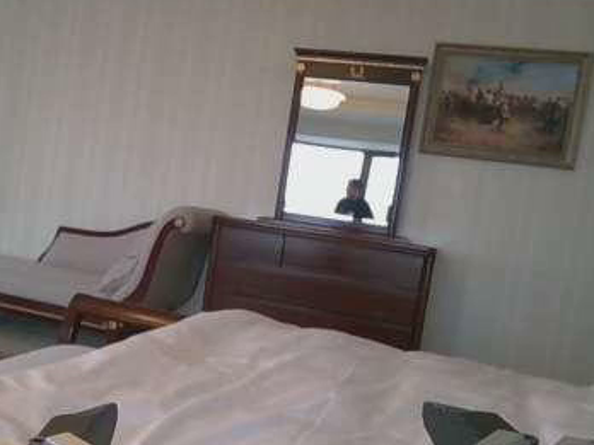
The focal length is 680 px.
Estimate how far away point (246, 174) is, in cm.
385.8
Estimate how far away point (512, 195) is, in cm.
346.4
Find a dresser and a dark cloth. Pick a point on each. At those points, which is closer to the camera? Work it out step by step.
Dresser: at (359, 283), depth: about 325.6 cm
Dark cloth: at (355, 207), depth: about 367.3 cm
Depths: 325.6 < 367.3
Closer to the camera: dresser
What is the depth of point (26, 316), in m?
3.955
